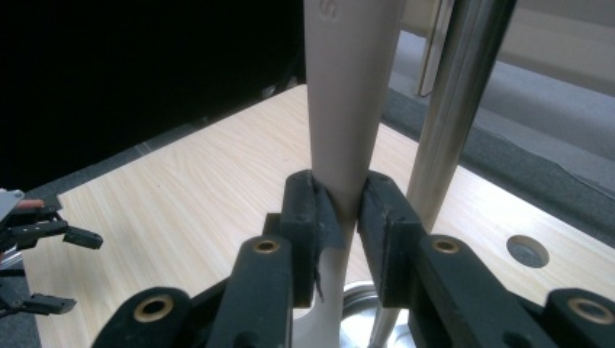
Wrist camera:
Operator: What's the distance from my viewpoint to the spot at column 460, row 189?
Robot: 0.488 metres.
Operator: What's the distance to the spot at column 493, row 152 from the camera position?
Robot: 1.536 metres.
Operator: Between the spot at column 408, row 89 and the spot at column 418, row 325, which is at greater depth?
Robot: The spot at column 408, row 89.
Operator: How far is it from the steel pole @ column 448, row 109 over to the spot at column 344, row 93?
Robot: 0.070 metres.
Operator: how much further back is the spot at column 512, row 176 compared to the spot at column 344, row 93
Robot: 1.361 metres.
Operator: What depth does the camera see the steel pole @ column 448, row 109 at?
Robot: 0.124 metres.
